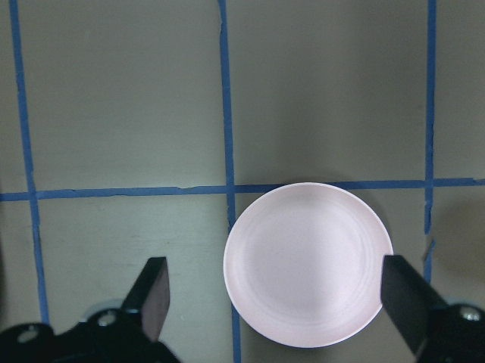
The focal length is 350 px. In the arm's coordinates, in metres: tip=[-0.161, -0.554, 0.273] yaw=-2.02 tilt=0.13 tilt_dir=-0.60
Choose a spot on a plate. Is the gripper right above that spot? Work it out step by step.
Plate: pixel (307, 247)
Going straight down, the gripper lands at: (260, 197)
Error right in the image ≈ 0.057 m
Error up in the image ≈ -0.066 m
Image right, in the arm's axes = (cos(yaw), sin(yaw)) = (cos(-2.02), sin(-2.02)) = (-0.434, -0.901)
Image up, in the arm's axes = (-sin(yaw), cos(yaw)) = (0.901, -0.434)
Move = error right × image right + error up × image up = 0.057 × (-0.434, -0.901) + (-0.066) × (0.901, -0.434) = (-0.084, -0.023) m
Target = tip + move = (-0.161, -0.554) + (-0.084, -0.023) = (-0.245, -0.577) m
Distance to move = √((-0.084)² + (-0.023)²) = 0.087 m
Lined up (within 0.02 m)? 0.087 ≥ 0.02, so no
